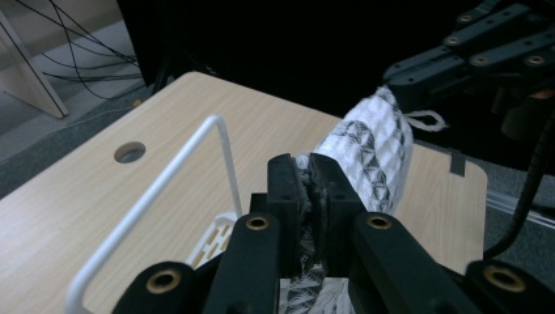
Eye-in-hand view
camera-to-spot at column 165, row 17 distance (m): 1.23
point-to-point distance the spot at column 165, row 17–the spot at column 50, row 46 (m): 0.58
the spot at column 50, row 46 range from camera (m): 1.31
